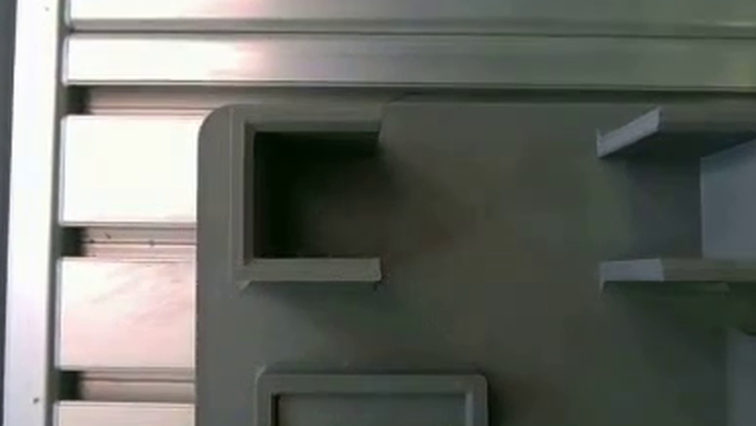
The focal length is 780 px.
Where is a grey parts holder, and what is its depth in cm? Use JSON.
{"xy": [717, 209], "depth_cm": 19.8}
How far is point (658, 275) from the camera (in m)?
0.17
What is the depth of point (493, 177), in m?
0.21
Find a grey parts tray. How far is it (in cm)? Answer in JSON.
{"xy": [487, 205], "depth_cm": 20.9}
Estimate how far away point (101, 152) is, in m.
0.22
